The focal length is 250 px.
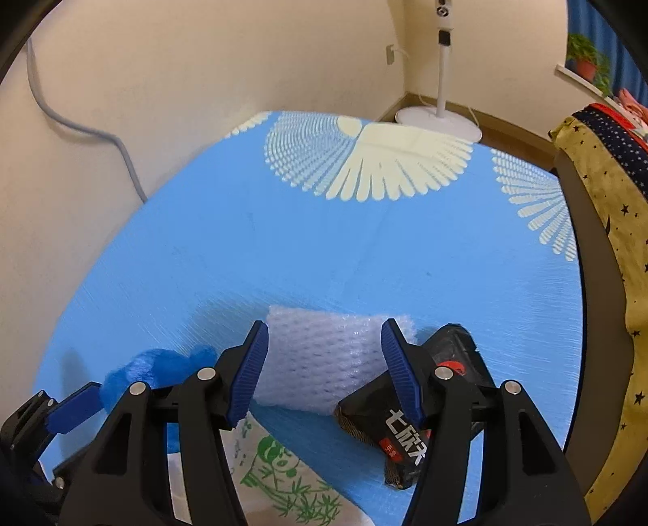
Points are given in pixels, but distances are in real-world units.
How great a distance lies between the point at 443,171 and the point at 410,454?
0.241 meters

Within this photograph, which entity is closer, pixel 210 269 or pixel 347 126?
pixel 210 269

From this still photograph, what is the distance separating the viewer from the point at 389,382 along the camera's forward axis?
11.0 centimetres

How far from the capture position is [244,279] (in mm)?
182

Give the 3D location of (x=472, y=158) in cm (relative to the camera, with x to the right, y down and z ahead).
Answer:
(16.5, -11.9, 22.3)

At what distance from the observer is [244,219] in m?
0.219

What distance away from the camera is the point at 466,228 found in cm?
17.8

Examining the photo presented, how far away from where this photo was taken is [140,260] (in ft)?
0.674

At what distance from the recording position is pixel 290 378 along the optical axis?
0.385ft

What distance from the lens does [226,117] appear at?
309mm

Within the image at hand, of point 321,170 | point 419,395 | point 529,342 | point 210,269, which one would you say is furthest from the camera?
point 321,170

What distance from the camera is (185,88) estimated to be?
0.225 m

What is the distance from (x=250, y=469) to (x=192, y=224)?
0.220 metres

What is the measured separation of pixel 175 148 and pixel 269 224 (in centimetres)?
19.7

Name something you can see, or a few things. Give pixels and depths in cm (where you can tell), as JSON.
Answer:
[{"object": "white foam net sleeve", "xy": [324, 356]}, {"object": "blue bag", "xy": [162, 364], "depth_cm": 9.4}]

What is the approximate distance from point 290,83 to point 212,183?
29.9 centimetres

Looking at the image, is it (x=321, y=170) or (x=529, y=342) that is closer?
(x=529, y=342)

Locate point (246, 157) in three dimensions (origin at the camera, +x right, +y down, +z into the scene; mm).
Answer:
(-96, -134, 278)
